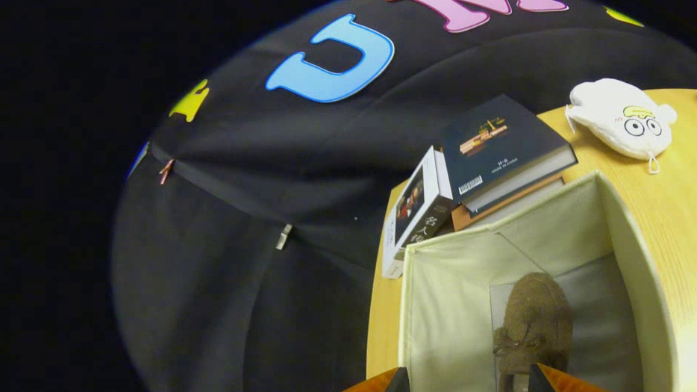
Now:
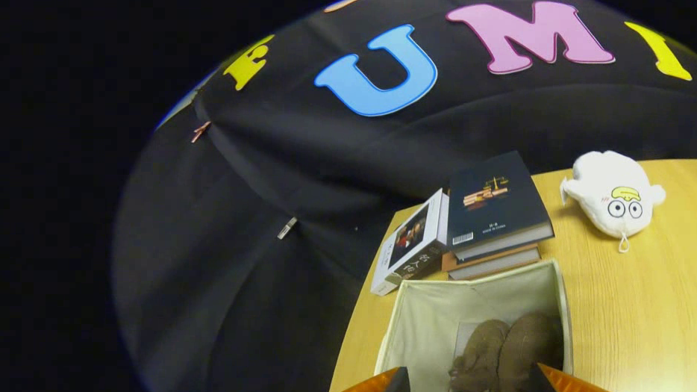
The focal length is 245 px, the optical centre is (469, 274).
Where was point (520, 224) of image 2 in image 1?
[534, 154]
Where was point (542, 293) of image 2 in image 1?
[589, 219]
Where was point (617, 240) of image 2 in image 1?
[644, 161]
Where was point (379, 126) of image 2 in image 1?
[348, 108]
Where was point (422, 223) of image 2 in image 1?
[420, 186]
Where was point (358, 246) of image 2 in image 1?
[362, 236]
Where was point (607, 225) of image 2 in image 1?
[629, 146]
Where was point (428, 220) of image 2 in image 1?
[426, 180]
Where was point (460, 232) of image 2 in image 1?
[465, 180]
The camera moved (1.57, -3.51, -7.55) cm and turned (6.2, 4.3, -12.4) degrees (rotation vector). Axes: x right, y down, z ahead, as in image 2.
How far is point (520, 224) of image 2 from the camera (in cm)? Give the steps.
In image 1: (534, 154)
Lens distortion: too large to triangulate
Depth ≈ 35.4 cm
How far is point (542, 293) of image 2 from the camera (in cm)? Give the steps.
In image 1: (589, 219)
Lens distortion: too large to triangulate
Depth ≈ 27.5 cm
